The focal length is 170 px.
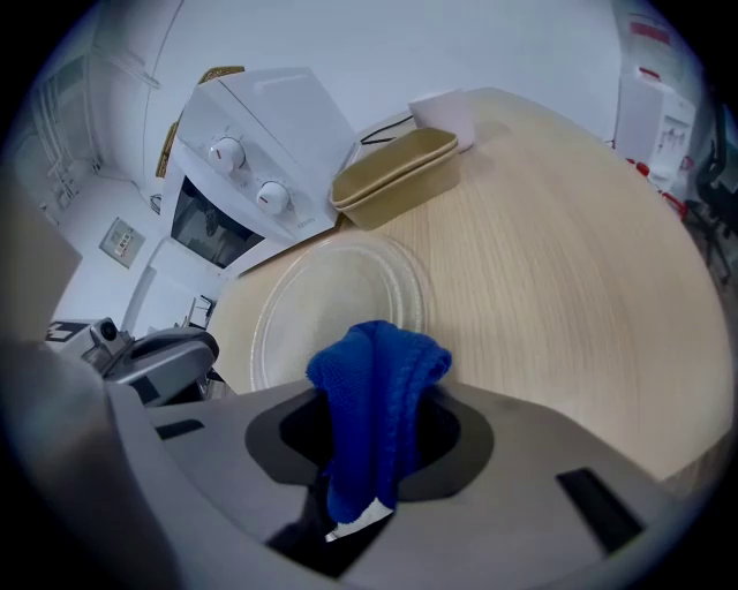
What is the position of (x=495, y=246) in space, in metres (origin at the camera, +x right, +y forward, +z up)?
(0.103, 0.127, 0.037)

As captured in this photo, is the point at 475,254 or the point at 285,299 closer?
the point at 475,254

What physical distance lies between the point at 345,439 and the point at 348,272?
16.1cm

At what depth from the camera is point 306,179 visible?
189mm

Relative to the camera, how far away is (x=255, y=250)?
0.302 meters

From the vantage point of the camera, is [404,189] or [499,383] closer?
[499,383]

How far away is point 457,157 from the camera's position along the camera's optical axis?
151mm

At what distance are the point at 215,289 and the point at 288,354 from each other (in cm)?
284.1

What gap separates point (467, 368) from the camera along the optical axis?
3.98 inches

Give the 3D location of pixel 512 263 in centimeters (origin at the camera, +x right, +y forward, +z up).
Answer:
(10.9, 11.4, 2.1)

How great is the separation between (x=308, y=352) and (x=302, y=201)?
18.2 centimetres

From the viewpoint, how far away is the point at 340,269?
20.9cm

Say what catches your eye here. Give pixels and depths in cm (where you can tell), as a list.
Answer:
- glass turntable plate [336,305]
- microwave [248,151]: 13.5 cm
- blue cloth [381,363]: 9.1 cm
- tan tray [398,174]: 15.5 cm
- wooden table [554,289]

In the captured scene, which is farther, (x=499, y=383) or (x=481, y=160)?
(x=481, y=160)

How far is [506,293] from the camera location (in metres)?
0.108

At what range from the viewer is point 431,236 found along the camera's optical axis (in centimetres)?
16.4

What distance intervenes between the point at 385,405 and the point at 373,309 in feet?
0.301

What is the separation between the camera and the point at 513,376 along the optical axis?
8.4 centimetres
